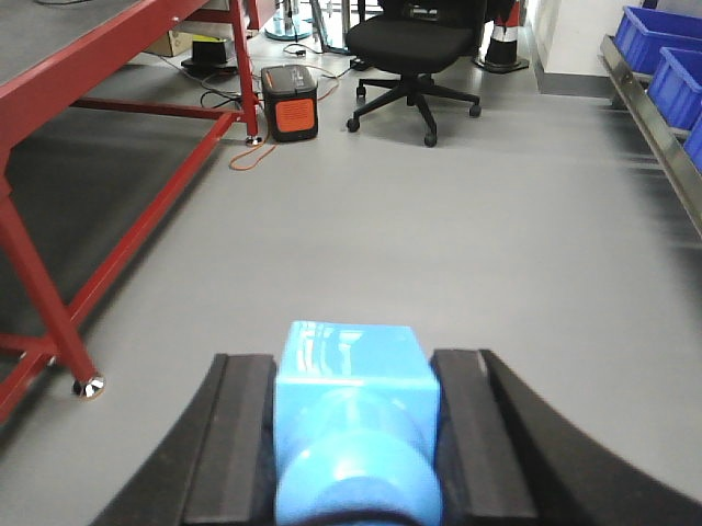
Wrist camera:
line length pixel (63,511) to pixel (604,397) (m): 1.31
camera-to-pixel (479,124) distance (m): 2.54
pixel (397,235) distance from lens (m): 1.92
